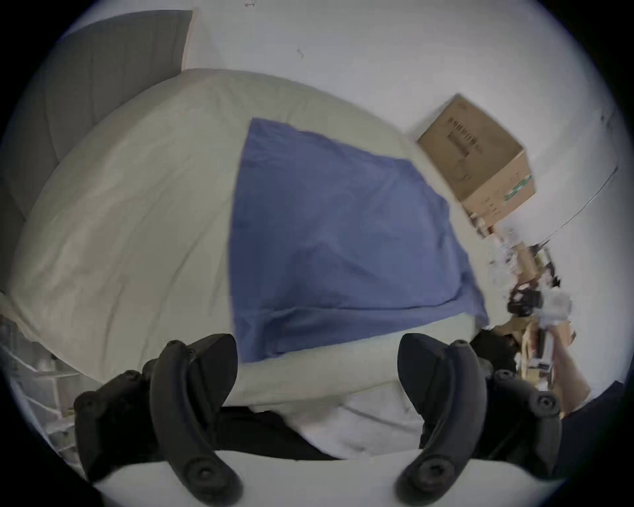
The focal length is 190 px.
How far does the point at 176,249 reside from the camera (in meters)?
0.194

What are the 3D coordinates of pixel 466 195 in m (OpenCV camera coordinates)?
(0.759, -0.299, 0.726)

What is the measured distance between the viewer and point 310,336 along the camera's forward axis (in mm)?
218

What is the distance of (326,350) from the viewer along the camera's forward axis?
223 millimetres

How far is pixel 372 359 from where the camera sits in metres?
0.243

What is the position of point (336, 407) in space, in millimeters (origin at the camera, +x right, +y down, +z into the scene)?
(25, 194, 187)

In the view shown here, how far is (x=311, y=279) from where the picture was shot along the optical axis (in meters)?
0.257

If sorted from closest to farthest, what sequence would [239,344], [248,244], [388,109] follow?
[239,344] < [248,244] < [388,109]

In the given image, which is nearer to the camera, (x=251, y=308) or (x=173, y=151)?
(x=251, y=308)

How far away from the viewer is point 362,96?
2.640ft

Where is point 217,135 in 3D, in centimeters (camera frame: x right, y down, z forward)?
(-21.7, -26.1, 31.9)

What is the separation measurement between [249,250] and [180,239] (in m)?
0.096

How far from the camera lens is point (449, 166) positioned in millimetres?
822

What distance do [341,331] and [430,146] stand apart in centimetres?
128.2

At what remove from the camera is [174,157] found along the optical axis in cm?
24.6

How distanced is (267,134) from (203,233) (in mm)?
320

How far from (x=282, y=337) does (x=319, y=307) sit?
0.062 meters

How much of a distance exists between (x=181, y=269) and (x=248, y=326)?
10.7 centimetres

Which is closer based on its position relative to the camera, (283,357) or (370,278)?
(283,357)

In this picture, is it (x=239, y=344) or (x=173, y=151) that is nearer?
(x=239, y=344)

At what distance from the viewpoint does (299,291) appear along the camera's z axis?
9.47 inches

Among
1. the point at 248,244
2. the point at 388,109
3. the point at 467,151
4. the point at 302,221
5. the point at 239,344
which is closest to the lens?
the point at 239,344

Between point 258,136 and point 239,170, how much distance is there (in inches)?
5.80
